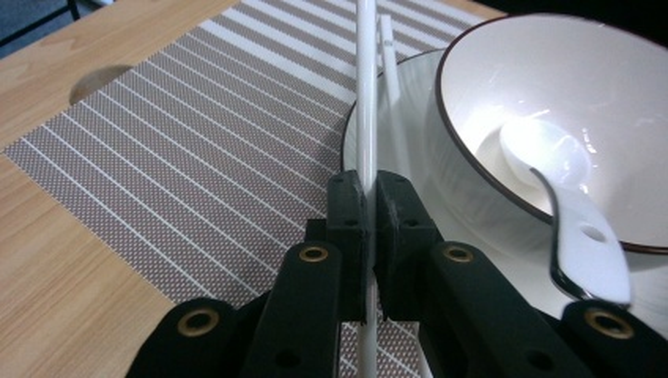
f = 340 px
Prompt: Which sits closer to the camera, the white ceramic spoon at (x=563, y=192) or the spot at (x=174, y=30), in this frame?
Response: Closer: the white ceramic spoon at (x=563, y=192)

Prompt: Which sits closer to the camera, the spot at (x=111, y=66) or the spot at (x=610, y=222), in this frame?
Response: Closer: the spot at (x=610, y=222)

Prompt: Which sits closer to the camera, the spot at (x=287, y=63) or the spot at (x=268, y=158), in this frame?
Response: Closer: the spot at (x=268, y=158)

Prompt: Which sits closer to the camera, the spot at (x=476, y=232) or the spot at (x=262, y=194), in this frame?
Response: Closer: the spot at (x=476, y=232)

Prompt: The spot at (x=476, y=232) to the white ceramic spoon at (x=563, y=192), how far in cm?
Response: Around 3.6 cm, point to point.

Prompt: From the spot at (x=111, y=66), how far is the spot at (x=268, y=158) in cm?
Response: 14.1 cm

